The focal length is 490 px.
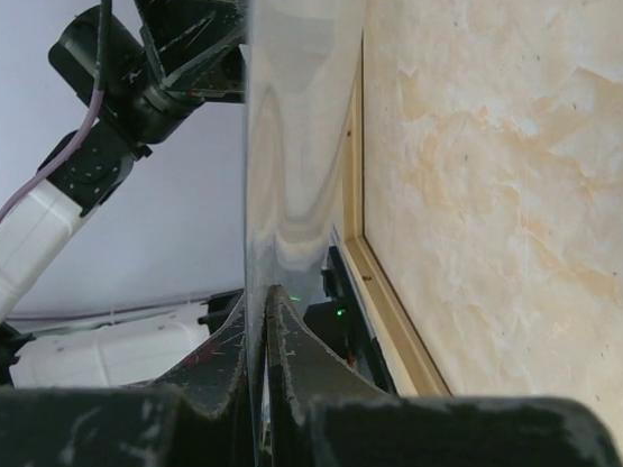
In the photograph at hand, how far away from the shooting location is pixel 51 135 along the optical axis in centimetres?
62.1

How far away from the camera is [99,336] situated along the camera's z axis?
480mm

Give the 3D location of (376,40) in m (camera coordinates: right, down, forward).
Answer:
(0.041, -0.124, 0.313)

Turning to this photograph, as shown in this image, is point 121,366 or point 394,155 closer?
point 394,155

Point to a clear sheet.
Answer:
[285, 121]

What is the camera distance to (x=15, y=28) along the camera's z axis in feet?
1.747

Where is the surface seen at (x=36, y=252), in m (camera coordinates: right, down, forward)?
(-0.257, 0.017, 0.435)

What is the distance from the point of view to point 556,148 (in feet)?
0.522

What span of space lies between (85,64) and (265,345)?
38.8cm

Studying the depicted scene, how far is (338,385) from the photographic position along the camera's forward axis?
78 mm

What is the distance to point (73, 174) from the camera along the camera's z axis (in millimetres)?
414

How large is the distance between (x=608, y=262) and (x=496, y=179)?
0.062 meters

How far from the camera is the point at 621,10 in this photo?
125 millimetres

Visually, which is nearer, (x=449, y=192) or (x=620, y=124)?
(x=620, y=124)

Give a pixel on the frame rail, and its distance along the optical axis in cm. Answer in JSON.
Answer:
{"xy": [387, 291], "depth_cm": 36.8}

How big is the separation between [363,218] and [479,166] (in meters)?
0.218

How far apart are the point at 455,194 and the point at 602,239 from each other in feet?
0.311

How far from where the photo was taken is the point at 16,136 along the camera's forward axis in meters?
0.612

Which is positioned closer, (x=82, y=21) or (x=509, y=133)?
(x=509, y=133)
